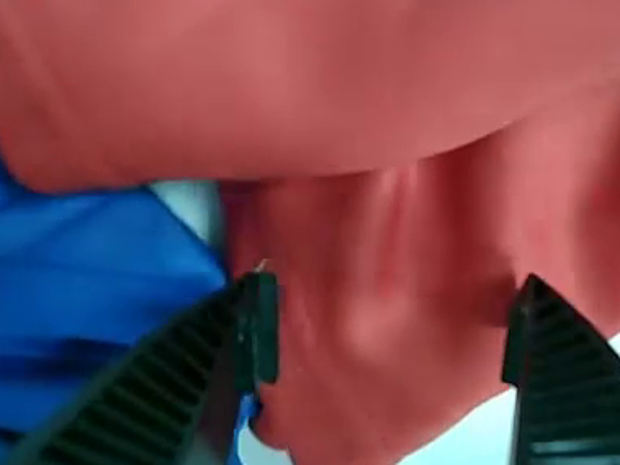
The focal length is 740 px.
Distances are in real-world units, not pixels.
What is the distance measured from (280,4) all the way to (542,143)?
5.5cm

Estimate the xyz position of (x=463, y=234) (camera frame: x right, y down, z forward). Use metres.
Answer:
(0.029, 0.000, 0.141)

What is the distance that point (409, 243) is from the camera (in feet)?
0.472

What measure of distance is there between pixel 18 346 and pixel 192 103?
65mm

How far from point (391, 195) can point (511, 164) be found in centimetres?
2.3

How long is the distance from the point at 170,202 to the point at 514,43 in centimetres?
7.3

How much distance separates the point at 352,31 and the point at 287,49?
0.012m

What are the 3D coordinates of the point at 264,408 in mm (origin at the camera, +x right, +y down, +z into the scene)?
(-10, 37, 156)

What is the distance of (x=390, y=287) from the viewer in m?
0.144

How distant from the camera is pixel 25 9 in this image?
0.123 m

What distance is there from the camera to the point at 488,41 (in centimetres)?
12.6

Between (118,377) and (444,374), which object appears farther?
(444,374)

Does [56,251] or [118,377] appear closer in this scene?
[118,377]

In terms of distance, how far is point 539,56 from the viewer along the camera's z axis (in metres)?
0.127

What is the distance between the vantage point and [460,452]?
0.180 metres

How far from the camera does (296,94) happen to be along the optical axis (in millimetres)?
128

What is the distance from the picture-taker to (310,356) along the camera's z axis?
0.149 metres

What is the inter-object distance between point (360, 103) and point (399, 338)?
4.7 cm

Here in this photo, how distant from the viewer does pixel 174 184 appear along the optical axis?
0.150 metres

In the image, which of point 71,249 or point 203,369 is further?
point 71,249

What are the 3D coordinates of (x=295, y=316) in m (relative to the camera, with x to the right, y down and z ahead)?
(-0.003, 0.017, 0.147)
